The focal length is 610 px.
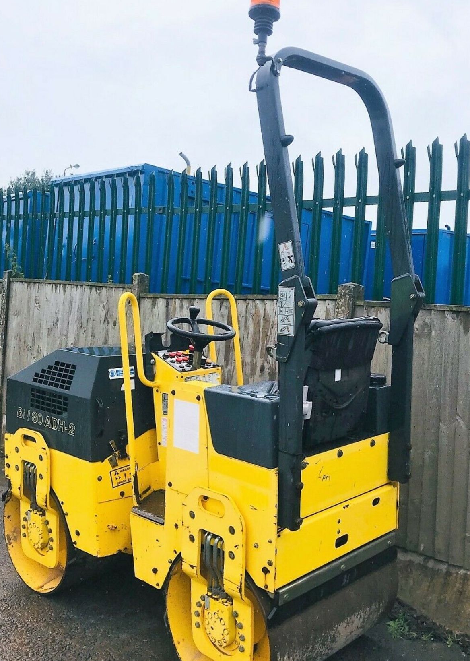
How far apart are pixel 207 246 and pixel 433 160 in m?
2.09

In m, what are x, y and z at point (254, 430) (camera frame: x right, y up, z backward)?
(0.08, -0.43, -2.62)

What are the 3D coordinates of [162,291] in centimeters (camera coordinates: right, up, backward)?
(-68, 36, -575)

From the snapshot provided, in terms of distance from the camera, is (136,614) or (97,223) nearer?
(136,614)

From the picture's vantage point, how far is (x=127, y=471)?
3.59 metres

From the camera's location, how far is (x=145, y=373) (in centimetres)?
354

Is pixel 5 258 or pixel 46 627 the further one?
pixel 5 258

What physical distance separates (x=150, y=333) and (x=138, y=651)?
1.77 meters

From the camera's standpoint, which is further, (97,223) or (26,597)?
(97,223)

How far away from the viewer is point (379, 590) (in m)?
3.12

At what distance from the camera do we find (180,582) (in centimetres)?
316

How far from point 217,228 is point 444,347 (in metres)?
2.41

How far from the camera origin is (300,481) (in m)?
2.56

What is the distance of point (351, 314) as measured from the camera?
4.16 m

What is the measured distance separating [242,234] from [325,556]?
2.99 meters

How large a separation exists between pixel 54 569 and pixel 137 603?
1.90 ft

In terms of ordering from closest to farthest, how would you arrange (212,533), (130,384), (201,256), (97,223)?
(212,533)
(130,384)
(201,256)
(97,223)

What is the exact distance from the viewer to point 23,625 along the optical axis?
3.58 meters

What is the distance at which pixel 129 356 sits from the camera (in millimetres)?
3567

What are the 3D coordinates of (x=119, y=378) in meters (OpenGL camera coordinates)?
(-0.68, -0.28, -3.58)

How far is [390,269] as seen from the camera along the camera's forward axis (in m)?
4.66

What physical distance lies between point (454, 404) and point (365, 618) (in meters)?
1.37

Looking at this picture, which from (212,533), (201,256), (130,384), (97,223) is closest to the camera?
(212,533)
